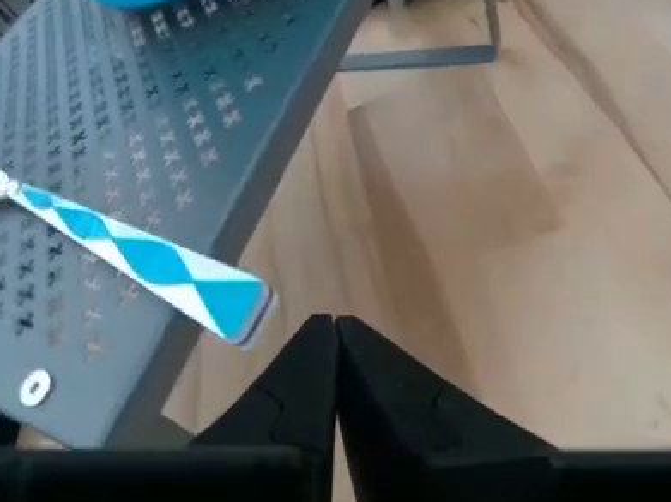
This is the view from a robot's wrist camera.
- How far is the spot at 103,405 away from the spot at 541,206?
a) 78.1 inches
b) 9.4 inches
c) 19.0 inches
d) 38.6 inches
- b)
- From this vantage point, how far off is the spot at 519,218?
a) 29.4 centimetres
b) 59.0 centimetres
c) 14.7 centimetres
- a)
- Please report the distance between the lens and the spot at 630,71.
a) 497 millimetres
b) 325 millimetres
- b)
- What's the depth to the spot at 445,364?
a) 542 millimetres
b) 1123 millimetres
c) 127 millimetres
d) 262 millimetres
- d)
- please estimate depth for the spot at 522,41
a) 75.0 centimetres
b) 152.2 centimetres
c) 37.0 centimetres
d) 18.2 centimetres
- c)
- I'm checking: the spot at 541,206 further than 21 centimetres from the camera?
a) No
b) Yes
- b)
